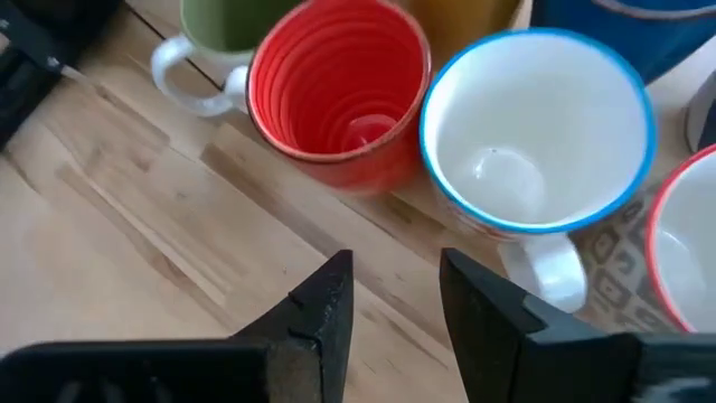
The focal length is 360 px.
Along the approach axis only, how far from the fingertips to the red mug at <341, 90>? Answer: about 0.142 meters
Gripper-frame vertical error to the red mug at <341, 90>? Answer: up by 0.042 meters
